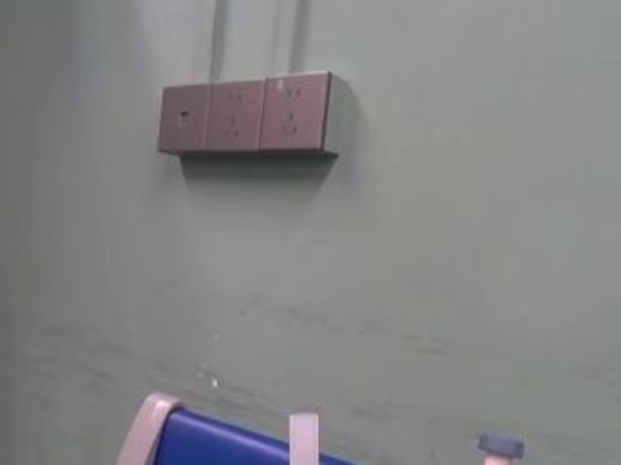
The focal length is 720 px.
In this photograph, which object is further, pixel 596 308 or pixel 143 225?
pixel 143 225

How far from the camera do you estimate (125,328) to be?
993mm

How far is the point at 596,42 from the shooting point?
2.187 feet

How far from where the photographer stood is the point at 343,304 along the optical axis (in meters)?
0.792

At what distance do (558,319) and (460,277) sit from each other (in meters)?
0.102

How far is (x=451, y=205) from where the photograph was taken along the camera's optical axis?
73.0 cm

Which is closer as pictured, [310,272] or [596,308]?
[596,308]

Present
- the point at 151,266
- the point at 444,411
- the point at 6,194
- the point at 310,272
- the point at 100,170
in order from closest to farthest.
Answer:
the point at 444,411 → the point at 310,272 → the point at 151,266 → the point at 100,170 → the point at 6,194

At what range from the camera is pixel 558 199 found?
26.43 inches

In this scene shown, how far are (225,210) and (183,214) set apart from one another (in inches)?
2.94

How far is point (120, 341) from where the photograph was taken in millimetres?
999

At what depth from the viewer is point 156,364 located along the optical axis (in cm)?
95.3

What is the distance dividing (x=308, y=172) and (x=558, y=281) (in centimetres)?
30.7

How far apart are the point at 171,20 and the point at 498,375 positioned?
64.5cm

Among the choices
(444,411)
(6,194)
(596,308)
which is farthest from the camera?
(6,194)

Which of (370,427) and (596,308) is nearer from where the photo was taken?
(596,308)

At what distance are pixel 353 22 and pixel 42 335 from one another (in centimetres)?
68.6

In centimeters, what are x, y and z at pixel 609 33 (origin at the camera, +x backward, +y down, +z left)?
(-66.2, -17.5, -26.3)

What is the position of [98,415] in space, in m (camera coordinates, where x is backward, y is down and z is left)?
(-1.013, 0.269, 0.312)

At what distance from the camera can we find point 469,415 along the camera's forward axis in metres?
0.696

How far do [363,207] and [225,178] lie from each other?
0.682 ft

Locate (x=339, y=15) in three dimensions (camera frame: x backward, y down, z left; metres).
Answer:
(-0.830, -0.245, -0.031)

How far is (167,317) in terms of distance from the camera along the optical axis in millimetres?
946
